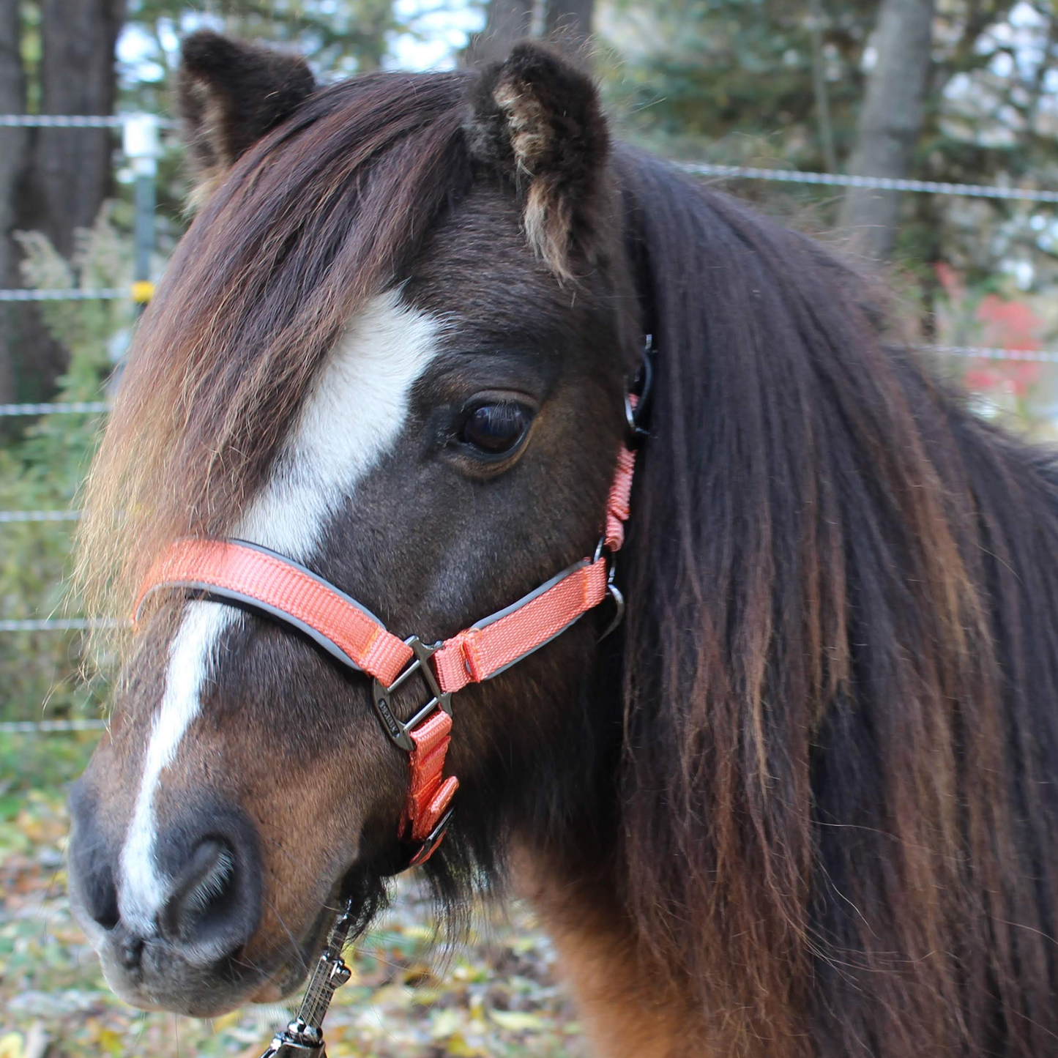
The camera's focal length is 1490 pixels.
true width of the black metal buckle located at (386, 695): 4 cm.
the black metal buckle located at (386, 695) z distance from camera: 65 cm.
